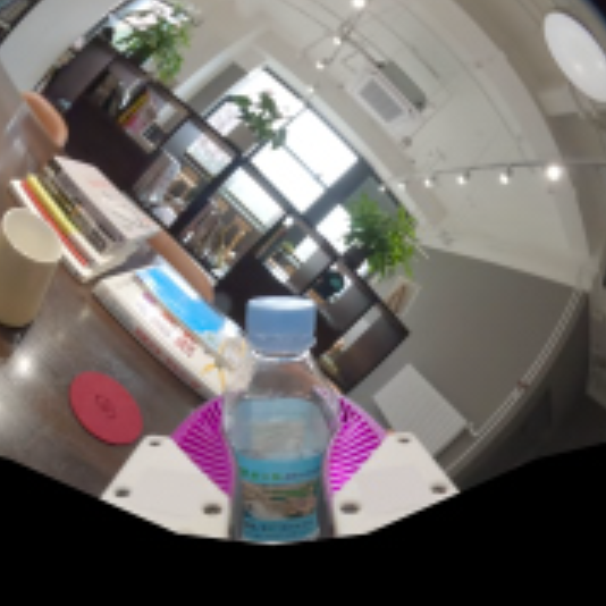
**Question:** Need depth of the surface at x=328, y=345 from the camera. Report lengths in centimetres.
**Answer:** Somewhere near 181.1 centimetres.

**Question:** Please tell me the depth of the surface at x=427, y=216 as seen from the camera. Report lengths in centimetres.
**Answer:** Around 575.6 centimetres.

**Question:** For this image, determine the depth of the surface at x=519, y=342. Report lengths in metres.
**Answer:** I'd say 2.746 metres.

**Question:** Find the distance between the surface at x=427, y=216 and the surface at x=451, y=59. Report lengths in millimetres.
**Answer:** It's about 3659 millimetres.

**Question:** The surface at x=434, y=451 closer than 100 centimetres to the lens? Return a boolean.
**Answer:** false

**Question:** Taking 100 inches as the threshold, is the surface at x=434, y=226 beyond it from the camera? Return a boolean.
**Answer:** true

